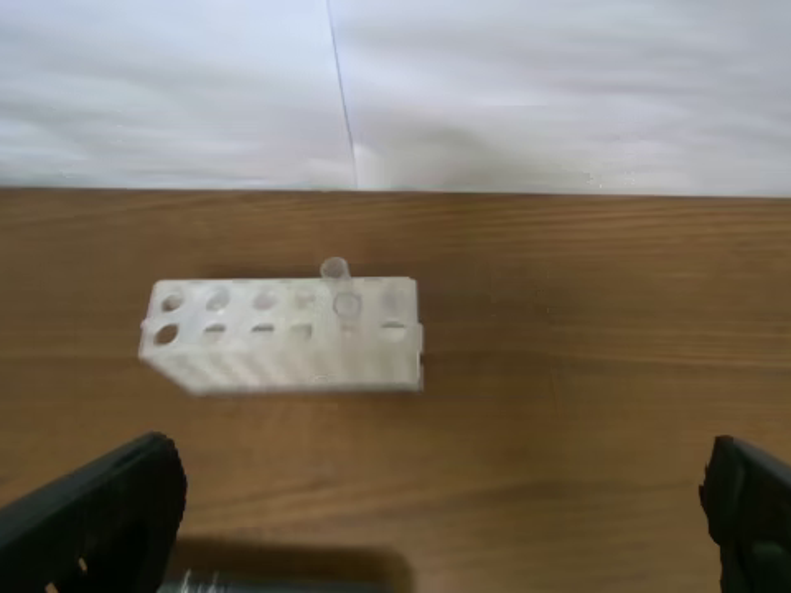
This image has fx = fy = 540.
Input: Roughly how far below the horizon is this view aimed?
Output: 63 deg.
